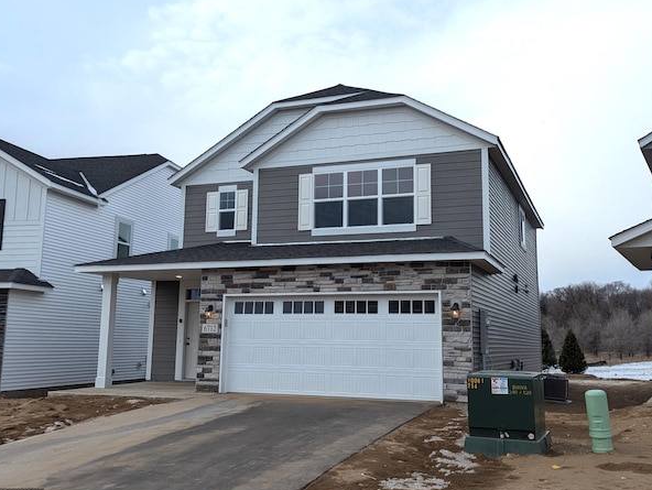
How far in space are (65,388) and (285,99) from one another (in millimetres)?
10893

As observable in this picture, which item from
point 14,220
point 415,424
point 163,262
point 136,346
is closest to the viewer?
point 415,424

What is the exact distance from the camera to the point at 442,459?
294 inches

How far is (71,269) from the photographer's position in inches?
729

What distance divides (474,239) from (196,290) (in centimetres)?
810

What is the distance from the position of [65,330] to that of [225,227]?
6.37m

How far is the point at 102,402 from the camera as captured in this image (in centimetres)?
1297

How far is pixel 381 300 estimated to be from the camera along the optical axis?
12.8 meters

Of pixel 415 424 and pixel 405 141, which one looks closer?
pixel 415 424

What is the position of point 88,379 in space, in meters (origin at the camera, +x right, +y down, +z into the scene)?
(-7.57, 4.29, 19.32)

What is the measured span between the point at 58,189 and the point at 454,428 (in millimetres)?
13563

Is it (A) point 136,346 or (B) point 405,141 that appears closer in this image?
(B) point 405,141

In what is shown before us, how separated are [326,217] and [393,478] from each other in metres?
8.42

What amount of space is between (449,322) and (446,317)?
0.11 meters

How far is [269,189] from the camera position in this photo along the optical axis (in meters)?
15.1

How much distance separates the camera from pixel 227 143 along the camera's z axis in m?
16.6

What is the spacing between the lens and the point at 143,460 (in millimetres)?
7270

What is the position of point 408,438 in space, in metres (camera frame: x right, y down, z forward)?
(1.16, 2.73, 8.55)

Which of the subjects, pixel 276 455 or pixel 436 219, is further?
pixel 436 219

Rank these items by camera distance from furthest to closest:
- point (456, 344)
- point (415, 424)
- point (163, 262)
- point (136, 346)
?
point (136, 346)
point (163, 262)
point (456, 344)
point (415, 424)

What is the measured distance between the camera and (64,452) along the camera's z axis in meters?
7.99

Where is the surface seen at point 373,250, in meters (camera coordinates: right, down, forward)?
(0.99, 0.11, 12.45)

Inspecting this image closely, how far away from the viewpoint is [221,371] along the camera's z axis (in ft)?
44.4
